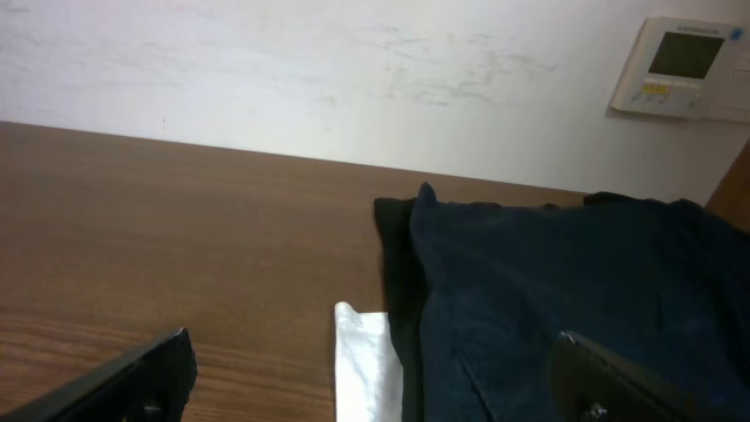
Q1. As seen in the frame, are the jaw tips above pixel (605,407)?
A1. Yes.

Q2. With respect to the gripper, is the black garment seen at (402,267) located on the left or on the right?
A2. Right.

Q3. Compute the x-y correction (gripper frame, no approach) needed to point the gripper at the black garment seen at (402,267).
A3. 2.9 cm right and 14.1 cm down.

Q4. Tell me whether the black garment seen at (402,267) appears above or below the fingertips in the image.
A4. Above.

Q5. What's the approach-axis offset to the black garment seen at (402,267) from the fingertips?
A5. Approximately 25.3 cm.

